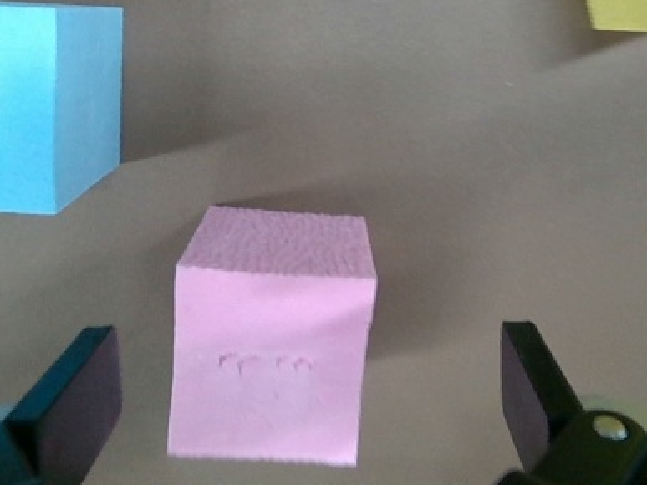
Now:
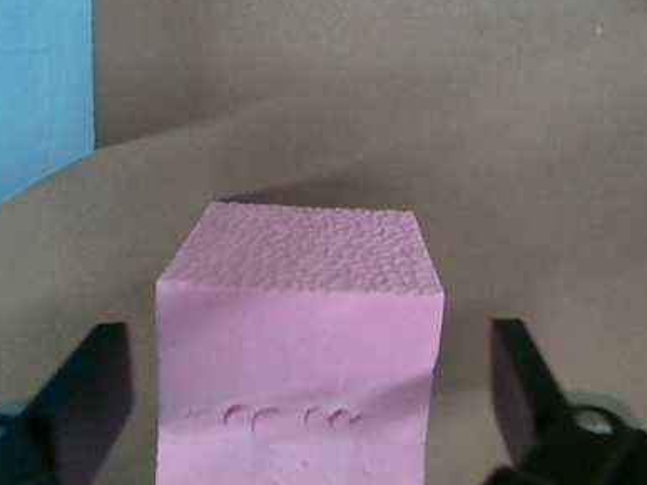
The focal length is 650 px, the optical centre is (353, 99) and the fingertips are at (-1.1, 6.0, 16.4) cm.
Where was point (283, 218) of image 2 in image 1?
[265, 220]
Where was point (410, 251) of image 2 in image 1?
[357, 248]
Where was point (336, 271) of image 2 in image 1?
[302, 261]
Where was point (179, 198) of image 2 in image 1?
[185, 202]
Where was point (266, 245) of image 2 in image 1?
[252, 240]
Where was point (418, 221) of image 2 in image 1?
[367, 224]
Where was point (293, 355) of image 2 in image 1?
[270, 319]
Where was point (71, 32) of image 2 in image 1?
[108, 77]
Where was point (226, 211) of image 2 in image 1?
[221, 214]
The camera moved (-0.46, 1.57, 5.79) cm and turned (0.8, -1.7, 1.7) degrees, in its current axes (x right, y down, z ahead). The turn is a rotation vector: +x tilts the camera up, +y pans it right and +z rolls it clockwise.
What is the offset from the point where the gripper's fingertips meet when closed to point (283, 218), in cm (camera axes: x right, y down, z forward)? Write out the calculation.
Same point in image 1: (265, 220)
Lens distortion: small, but there's too little parallax to triangulate reliably
Estimated depth ~ 18.1 cm
Right of the camera = (x - centre x) * depth / focal length = (283 - 353) * 18.1 / 650 = -1.9 cm
Down from the camera = (y - centre y) * depth / focal length = (218 - 99) * 18.1 / 650 = 3.3 cm
Offset = (right, down, depth) - fingertips = (-1.9, 3.3, 18.1) - (-1.1, 6.0, 16.4) = (-0.8, -2.7, 1.7) cm
Between the fingers? no
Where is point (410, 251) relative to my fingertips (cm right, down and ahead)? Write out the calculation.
Same point in image 1: (357, 248)
Lens distortion: small
Corrected for the turn = (357, 248) rotated by (-0.8, 1.7, -1.7) degrees = (381, 257)
Disparity in x = 381 - 410 = -29 px
Pixels from centre = 381 - 353 = 28 px
Depth = (focal length * move right - pixels from centre * move ahead) / disparity = (650 * (-0.46) - 28 * 5.79) / (-29) = (-299 - 162.12) / (-29) = -461.12 / (-29) = 15.9 cm
Right of the camera = (x - centre x) * depth / focal length = (410 - 353) * 15.9 / 650 = 1.4 cm
Down from the camera = (y - centre y) * depth / focal length = (251 - 99) * 15.9 / 650 = 3.7 cm
Offset = (right, down, depth) - fingertips = (1.4, 3.7, 15.9) - (-1.1, 6.0, 16.4) = (2.5, -2.3, -0.5) cm
Between the fingers? no
